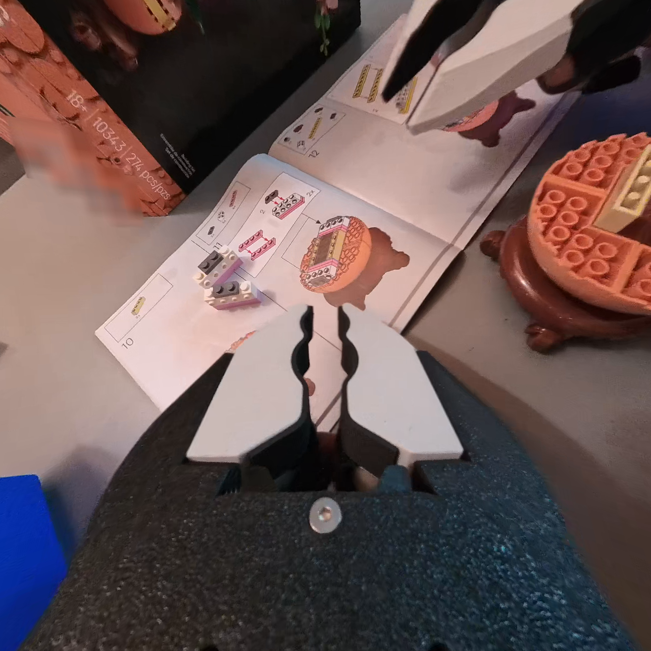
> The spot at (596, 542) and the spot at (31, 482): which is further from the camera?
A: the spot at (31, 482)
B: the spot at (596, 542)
A
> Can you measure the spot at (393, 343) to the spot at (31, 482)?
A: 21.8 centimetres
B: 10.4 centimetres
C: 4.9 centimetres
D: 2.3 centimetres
A
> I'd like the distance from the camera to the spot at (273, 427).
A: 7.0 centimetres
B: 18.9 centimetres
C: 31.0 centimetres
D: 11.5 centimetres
A
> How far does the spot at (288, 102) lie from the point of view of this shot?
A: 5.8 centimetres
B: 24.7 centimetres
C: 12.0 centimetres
B
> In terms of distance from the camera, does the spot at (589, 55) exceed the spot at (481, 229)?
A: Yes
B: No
B
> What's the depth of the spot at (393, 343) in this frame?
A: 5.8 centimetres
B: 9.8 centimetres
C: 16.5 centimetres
B
